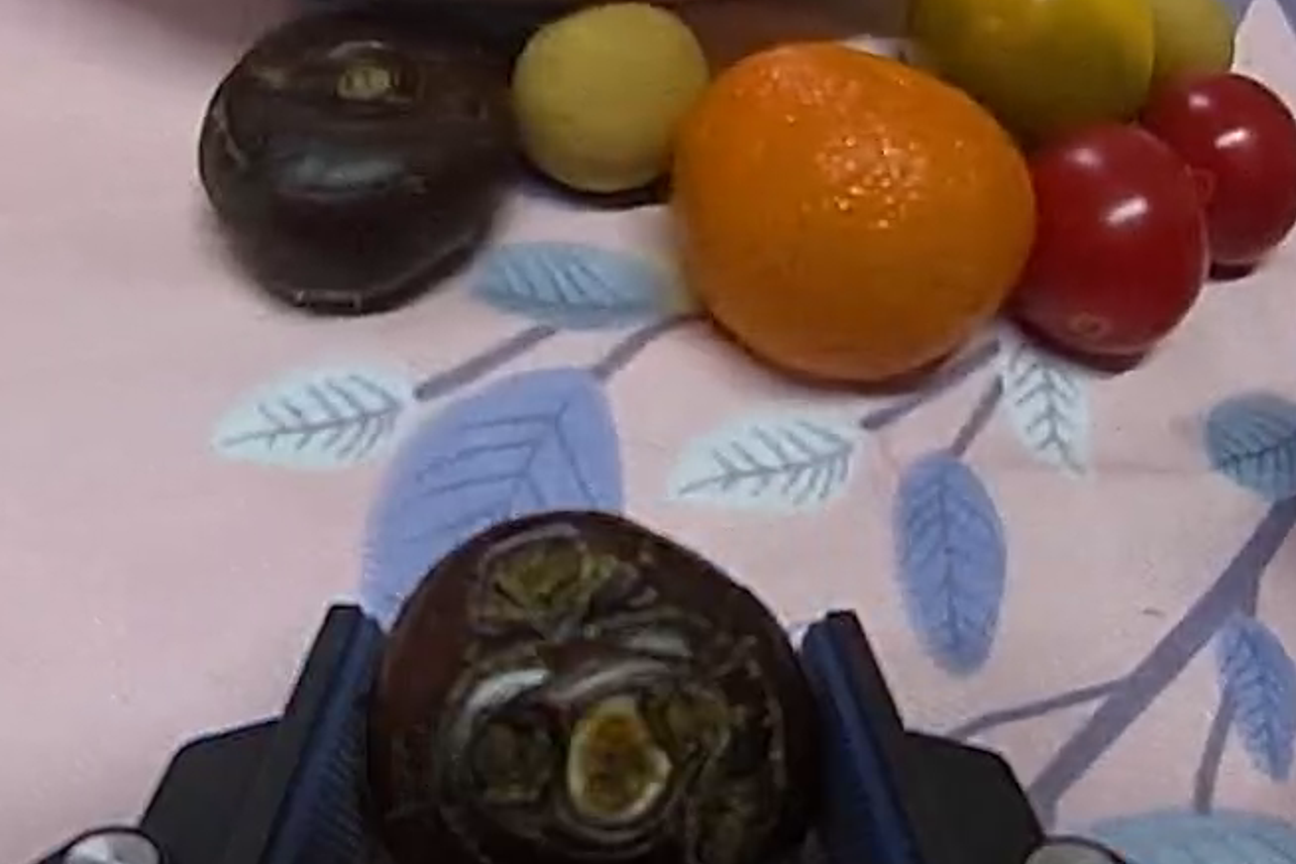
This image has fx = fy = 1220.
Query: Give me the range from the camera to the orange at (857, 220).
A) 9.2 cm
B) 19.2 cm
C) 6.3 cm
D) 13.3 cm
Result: D)
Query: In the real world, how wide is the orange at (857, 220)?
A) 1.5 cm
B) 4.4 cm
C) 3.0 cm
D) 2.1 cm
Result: B)
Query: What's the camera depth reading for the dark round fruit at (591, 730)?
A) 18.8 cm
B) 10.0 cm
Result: B)
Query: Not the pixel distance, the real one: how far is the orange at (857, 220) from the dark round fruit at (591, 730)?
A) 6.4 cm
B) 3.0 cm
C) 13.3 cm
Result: A)
